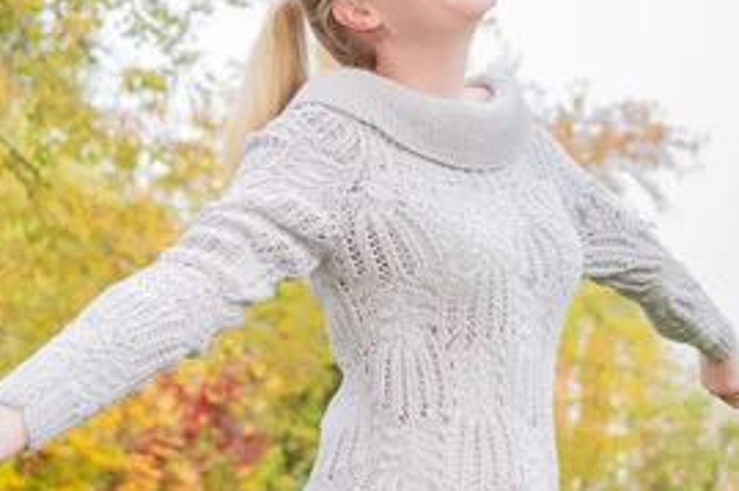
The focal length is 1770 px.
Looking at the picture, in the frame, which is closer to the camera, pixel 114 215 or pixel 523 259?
pixel 523 259

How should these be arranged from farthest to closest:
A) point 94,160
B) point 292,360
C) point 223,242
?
1. point 292,360
2. point 94,160
3. point 223,242

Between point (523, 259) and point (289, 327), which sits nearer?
point (523, 259)

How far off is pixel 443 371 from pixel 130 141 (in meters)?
7.23

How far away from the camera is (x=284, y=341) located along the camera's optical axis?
18429mm

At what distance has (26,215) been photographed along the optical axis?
934 cm

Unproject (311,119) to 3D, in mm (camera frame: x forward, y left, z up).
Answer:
(2273, 74, 162)

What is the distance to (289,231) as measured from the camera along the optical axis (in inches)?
84.8

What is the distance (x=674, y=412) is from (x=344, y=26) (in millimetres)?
16339

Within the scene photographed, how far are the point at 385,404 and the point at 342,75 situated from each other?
1.47ft

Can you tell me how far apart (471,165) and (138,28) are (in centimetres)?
729

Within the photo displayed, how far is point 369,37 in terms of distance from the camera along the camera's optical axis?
2422mm

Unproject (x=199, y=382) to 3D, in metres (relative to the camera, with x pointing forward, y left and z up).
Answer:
(10.62, 1.02, -0.82)

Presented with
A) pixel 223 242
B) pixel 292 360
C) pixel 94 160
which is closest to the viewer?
pixel 223 242

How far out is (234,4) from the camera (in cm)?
961

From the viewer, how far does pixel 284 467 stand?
19.3 metres

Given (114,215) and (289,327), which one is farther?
(289,327)

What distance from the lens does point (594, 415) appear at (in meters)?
17.8

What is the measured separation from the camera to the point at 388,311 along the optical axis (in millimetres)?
2207

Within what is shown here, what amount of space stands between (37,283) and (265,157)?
755cm

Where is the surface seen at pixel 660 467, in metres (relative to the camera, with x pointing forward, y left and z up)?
(18.44, -3.01, -2.30)

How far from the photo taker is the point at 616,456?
18219mm

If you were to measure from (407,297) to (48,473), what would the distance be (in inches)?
339
